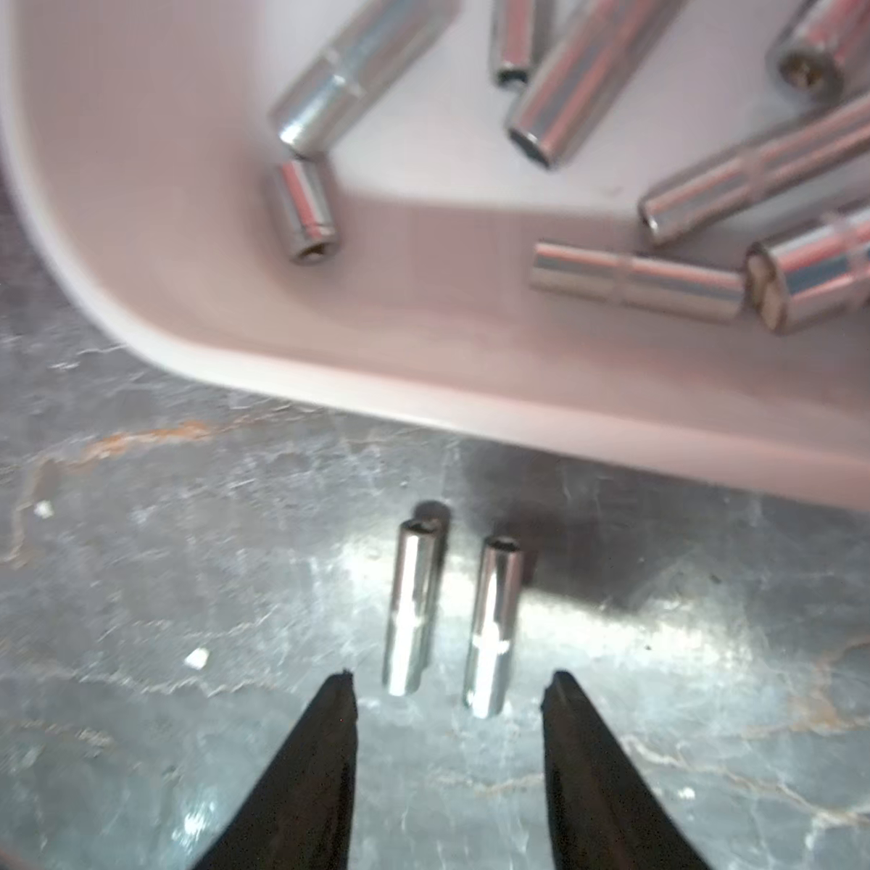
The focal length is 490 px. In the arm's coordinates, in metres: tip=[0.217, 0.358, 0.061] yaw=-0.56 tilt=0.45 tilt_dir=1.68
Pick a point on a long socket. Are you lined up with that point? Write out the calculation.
Long socket: pixel (502, 560)
Spot straight below the gripper: (489, 607)
Gap right in the picture ≈ 0.003 m
Gap up in the picture ≈ 0.012 m
Picture right, in the arm's axes = (cos(yaw), sin(yaw)) = (cos(-0.56), sin(-0.56)) = (0.847, -0.531)
Picture up, in the arm's axes = (-sin(yaw), cos(yaw)) = (0.531, 0.847)
Move = gap right × picture right + gap up × picture up = 0.003 × (0.847, -0.531) + 0.012 × (0.531, 0.847) = (0.009, 0.009) m
New position = tip + move = (0.217, 0.358) + (0.009, 0.009) = (0.226, 0.367) m
Distance to move = √(0.009² + 0.009²) = 0.013 m
Lined up (within 0.02 m)? 0.013 < 0.02, so yes
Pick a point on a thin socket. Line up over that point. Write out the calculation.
Thin socket: pixel (636, 282)
Spot straight below the gripper: (489, 607)
Gap right in the picture ≈ 0.034 m
Gap up in the picture ≈ 0.080 m
Picture right, in the arm's axes = (cos(yaw), sin(yaw)) = (cos(-0.56), sin(-0.56)) = (0.847, -0.531)
Picture up, in the arm's axes = (-sin(yaw), cos(yaw)) = (0.531, 0.847)
Move = gap right × picture right + gap up × picture up = 0.034 × (0.847, -0.531) + 0.080 × (0.531, 0.847) = (0.071, 0.050) m
New position = tip + move = (0.217, 0.358) + (0.071, 0.050) = (0.288, 0.408) m
Distance to move = √(0.071² + 0.050²) = 0.087 m
Lined up to begin with (within 0.02 m)? 0.087 ≥ 0.02, so no
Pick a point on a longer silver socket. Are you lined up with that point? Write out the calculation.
Longer silver socket: pixel (815, 143)
Spot straight below the gripper: (489, 607)
Gap right in the picture ≈ 0.068 m
Gap up in the picture ≈ 0.105 m
Picture right, in the arm's axes = (cos(yaw), sin(yaw)) = (cos(-0.56), sin(-0.56)) = (0.847, -0.531)
Picture up, in the arm's axes = (-sin(yaw), cos(yaw)) = (0.531, 0.847)
Move = gap right × picture right + gap up × picture up = 0.068 × (0.847, -0.531) + 0.105 × (0.531, 0.847) = (0.113, 0.053) m
New position = tip + move = (0.217, 0.358) + (0.113, 0.053) = (0.330, 0.411) m
Distance to move = √(0.113² + 0.053²) = 0.125 m
Lined up (within 0.02 m)? 0.125 ≥ 0.02, so no
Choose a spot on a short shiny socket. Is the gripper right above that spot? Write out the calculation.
Short shiny socket: pixel (864, 255)
Spot straight below the gripper: (489, 607)
Gap right in the picture ≈ 0.075 m
Gap up in the picture ≈ 0.081 m
Picture right, in the arm's axes = (cos(yaw), sin(yaw)) = (cos(-0.56), sin(-0.56)) = (0.847, -0.531)
Picture up, in the arm's axes = (-sin(yaw), cos(yaw)) = (0.531, 0.847)
Move = gap right × picture right + gap up × picture up = 0.075 × (0.847, -0.531) + 0.081 × (0.531, 0.847) = (0.107, 0.029) m
New position = tip + move = (0.217, 0.358) + (0.107, 0.029) = (0.324, 0.387) m
Distance to move = √(0.107² + 0.029²) = 0.111 m
Lined up (within 0.02 m)? 0.111 ≥ 0.02, so no
